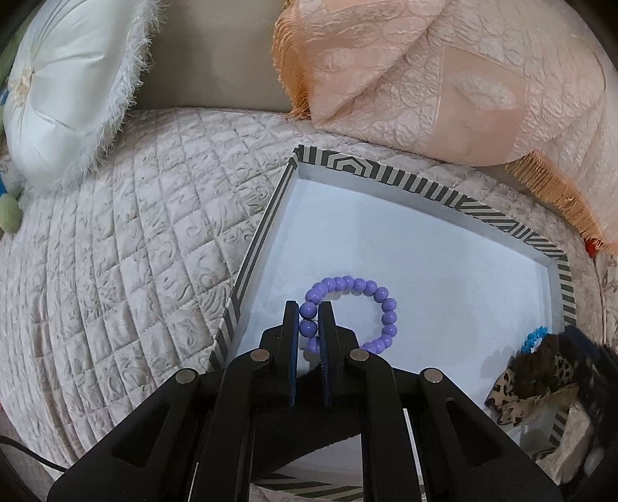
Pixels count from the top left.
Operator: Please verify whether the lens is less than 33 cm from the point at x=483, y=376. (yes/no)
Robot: yes
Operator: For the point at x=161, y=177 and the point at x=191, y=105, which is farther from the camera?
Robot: the point at x=191, y=105
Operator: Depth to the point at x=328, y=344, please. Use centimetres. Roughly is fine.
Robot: about 8 cm
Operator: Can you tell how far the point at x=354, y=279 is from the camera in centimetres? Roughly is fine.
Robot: about 16 cm
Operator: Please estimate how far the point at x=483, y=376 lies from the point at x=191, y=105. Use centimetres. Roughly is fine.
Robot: about 49 cm
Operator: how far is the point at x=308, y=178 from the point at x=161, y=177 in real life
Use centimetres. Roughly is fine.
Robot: about 15 cm
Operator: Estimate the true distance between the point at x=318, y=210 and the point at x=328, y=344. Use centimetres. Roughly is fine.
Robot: about 13 cm
